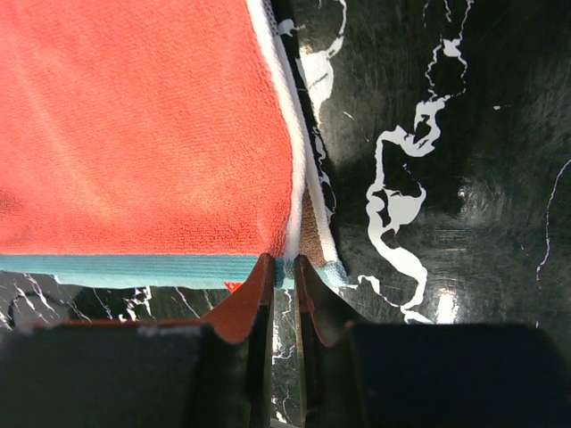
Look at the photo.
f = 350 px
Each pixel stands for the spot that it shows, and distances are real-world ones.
the spot at (412, 400) → the spot at (28, 37) length = 21.0 cm
depth reading for the spot at (262, 86) = 13.2 cm
the spot at (394, 152) z distance from camera = 13.2 cm
the spot at (353, 201) range from camera = 15.0 cm
